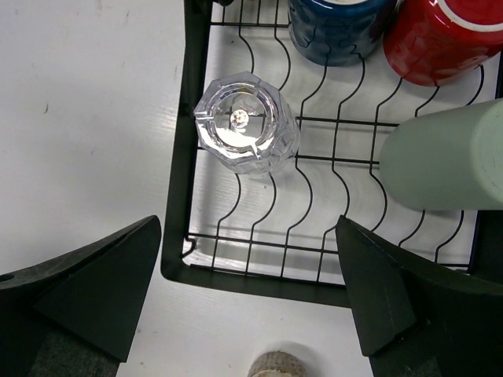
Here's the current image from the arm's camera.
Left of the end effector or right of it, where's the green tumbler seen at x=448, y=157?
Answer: Right.
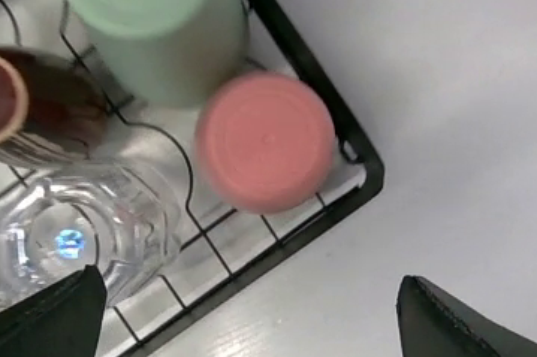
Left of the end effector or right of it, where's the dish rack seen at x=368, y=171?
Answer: Right.
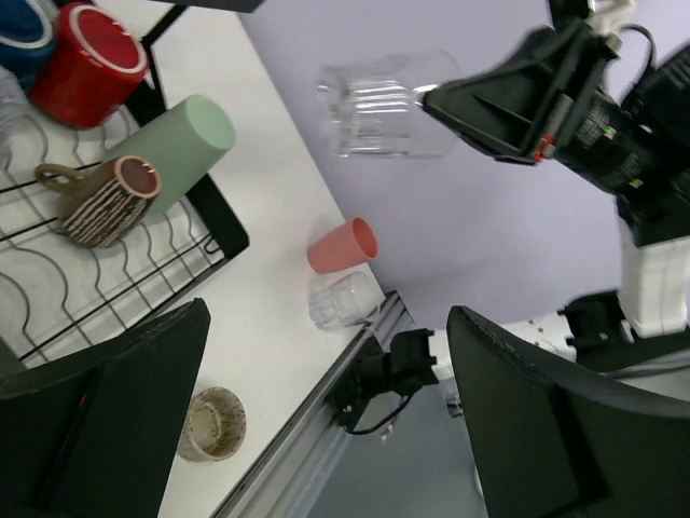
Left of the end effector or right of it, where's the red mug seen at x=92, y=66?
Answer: Left.
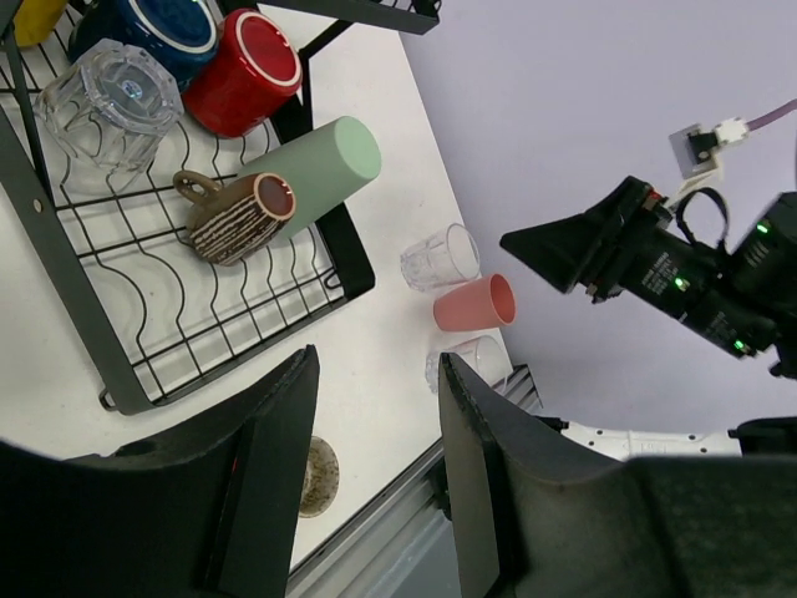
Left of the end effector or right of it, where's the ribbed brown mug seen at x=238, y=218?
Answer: Left.
